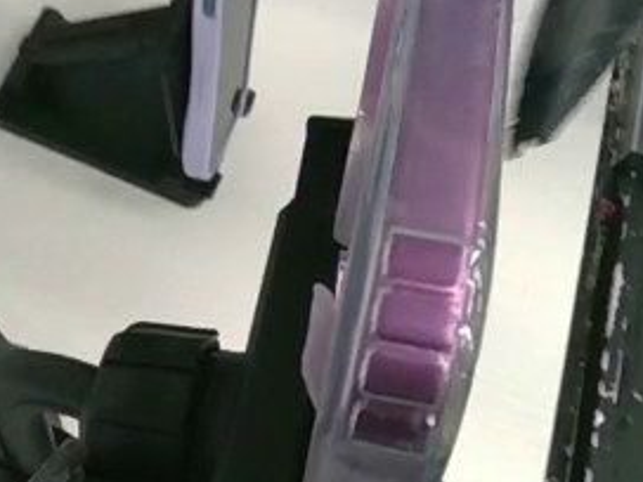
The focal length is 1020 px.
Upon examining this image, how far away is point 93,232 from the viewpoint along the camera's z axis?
490 millimetres

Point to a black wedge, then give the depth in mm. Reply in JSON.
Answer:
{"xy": [100, 98], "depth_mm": 502}

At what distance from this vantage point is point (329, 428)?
96 mm

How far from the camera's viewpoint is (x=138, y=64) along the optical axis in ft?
1.550

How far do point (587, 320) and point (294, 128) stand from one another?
0.190 meters

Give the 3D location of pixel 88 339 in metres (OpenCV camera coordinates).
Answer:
(-0.109, 0.046, 0.465)

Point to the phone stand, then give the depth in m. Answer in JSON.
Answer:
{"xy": [263, 450], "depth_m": 0.116}

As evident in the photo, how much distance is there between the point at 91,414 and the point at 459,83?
63 mm

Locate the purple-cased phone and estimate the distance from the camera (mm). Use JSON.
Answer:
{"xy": [412, 213], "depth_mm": 92}

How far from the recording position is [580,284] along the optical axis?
574mm

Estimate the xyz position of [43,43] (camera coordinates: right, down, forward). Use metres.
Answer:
(-0.133, -0.093, 0.488)

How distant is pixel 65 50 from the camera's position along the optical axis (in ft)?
1.577

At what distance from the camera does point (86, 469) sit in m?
0.126

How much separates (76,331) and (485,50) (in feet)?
1.281

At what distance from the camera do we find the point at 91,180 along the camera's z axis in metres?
0.502

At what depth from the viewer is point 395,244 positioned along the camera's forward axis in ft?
0.296
